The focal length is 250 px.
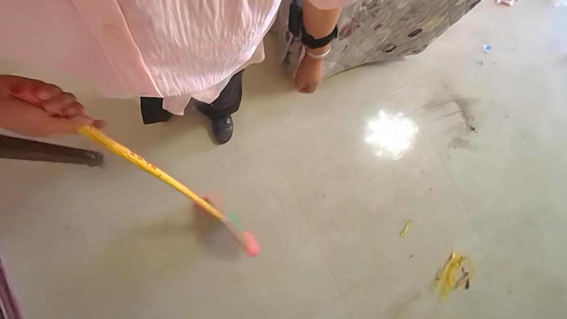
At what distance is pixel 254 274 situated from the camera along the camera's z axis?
4.365ft

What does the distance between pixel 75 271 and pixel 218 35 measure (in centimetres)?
128.0

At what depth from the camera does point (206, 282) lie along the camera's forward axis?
4.412 feet

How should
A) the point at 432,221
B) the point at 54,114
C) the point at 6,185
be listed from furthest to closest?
the point at 432,221, the point at 6,185, the point at 54,114

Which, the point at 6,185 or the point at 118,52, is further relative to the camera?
the point at 6,185

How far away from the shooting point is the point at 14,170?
3.026 feet

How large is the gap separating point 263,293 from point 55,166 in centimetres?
113.9

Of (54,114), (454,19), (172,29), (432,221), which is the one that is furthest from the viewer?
(432,221)

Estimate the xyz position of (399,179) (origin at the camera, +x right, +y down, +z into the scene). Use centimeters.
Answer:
(60.3, 10.2, 129.1)

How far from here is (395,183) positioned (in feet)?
4.229

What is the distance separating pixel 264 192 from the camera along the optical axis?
1.265 metres

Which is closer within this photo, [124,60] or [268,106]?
[124,60]

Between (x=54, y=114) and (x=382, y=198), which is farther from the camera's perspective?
(x=382, y=198)

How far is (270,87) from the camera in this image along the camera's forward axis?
138.0cm

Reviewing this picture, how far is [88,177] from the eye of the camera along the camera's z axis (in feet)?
3.825

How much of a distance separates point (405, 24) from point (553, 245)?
1.174 m

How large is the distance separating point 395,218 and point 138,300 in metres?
1.304

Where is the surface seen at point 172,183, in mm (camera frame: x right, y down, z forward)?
(-280, 61, 624)

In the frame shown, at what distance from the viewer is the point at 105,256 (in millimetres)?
1143

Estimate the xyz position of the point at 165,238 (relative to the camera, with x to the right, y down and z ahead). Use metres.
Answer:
(-0.643, 0.431, 1.355)

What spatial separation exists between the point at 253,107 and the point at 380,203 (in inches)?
33.01

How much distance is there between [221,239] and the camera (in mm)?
1463

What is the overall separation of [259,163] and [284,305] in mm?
763
